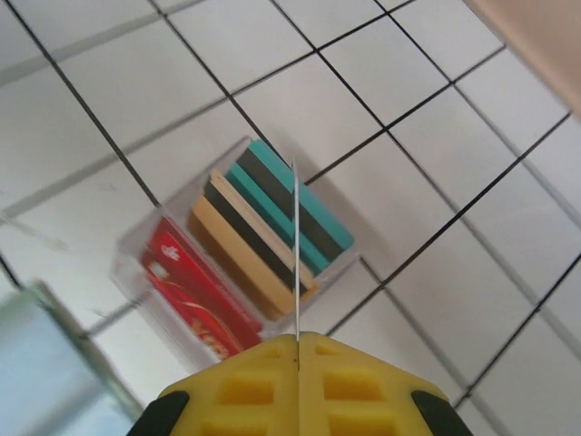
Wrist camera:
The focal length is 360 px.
* **nearer of the point at (400, 24) and the point at (231, 292):** the point at (231, 292)
* **the point at (477, 61) to the point at (231, 292) dist:** 14.0 inches
* **the point at (257, 103) distance to camera:** 12.0 inches
* **relative depth the point at (477, 61) wrt the point at (86, 61):** 3.5 inches
* **the point at (400, 24) to the point at (257, 103) dist:** 7.3 inches
* **farther target (the point at (211, 54), the point at (272, 268)):** the point at (211, 54)
* **measured distance the point at (272, 268) to the point at (86, 61):** 9.1 inches
